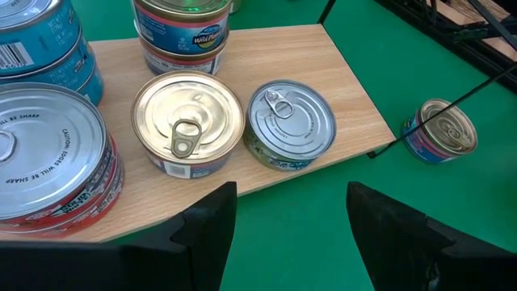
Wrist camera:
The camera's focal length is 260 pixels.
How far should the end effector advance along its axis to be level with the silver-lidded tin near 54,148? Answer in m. 0.045
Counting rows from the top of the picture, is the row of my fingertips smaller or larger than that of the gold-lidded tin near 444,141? larger
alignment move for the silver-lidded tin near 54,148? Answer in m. left by 0.131, then up by 0.004
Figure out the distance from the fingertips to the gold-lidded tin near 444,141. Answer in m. 0.320
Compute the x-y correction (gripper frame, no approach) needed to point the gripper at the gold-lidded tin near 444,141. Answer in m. right by 0.226, then down by 0.050
